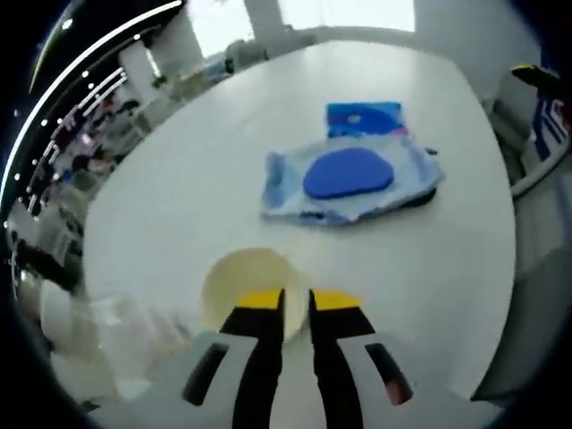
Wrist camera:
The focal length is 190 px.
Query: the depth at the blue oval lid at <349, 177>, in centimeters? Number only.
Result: 21.3
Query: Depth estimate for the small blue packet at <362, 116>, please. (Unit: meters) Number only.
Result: 0.272
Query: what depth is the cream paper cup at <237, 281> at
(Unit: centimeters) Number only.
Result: 11.2
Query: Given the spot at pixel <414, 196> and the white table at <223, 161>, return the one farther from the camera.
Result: white table at <223, 161>
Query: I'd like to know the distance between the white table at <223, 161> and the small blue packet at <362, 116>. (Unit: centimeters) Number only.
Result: 25.5
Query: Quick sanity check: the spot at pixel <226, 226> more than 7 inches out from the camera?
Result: yes
